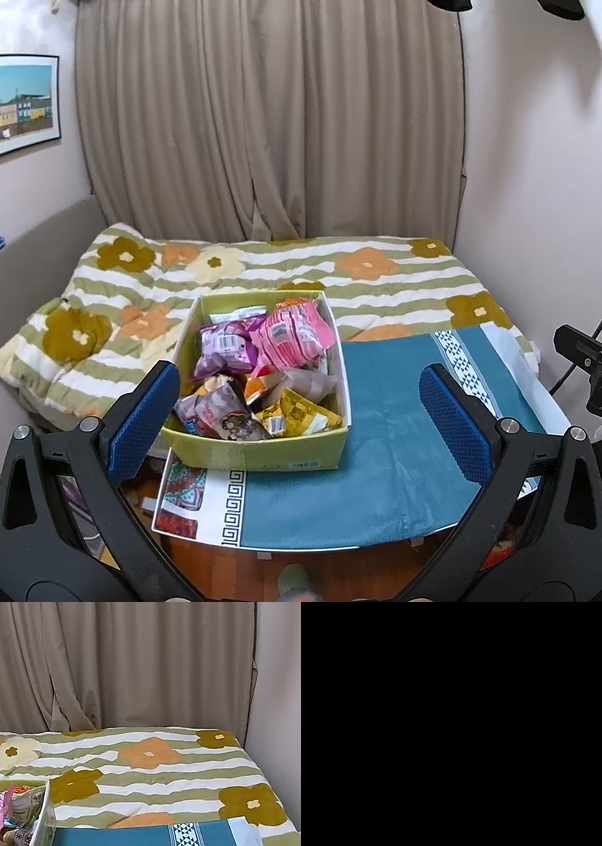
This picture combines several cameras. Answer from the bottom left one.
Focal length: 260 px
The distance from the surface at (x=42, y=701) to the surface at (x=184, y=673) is 0.87 m.
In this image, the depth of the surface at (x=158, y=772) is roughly 1.13 m.
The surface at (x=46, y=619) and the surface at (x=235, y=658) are 1.11 m apart.
